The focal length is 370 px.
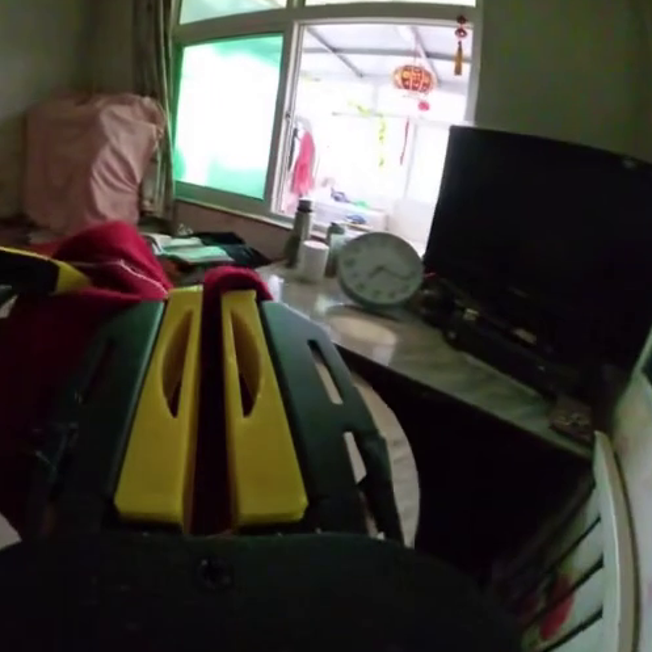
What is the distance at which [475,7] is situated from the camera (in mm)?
1508

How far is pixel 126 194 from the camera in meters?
2.260

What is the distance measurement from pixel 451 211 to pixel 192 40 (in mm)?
2323

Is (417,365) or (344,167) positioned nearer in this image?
(417,365)

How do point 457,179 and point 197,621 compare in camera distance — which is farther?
point 457,179

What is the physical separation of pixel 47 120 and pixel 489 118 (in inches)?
121.96

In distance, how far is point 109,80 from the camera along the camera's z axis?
238.3 centimetres

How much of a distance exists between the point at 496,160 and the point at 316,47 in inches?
56.75

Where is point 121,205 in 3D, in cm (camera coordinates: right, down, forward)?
(-142.8, -87.0, 225.0)

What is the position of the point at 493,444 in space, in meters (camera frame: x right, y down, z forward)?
(0.593, 0.397, 1.218)

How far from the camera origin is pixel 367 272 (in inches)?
74.45

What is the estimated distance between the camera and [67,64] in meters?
2.213

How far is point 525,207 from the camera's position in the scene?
62.20 inches

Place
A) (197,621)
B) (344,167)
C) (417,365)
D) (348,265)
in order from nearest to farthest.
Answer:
(197,621) < (417,365) < (348,265) < (344,167)

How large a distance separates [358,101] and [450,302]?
147.6 cm

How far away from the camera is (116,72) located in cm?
233.6

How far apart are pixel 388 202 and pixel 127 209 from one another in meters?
1.864

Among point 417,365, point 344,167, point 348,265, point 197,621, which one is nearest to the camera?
point 197,621

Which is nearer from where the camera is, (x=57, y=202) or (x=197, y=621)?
(x=197, y=621)

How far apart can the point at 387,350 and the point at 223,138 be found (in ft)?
6.826

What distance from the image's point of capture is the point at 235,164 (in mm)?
2539

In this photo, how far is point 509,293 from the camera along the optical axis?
1.698 meters

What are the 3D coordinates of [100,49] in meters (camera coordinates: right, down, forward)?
(-1.869, -2.550, 2.305)
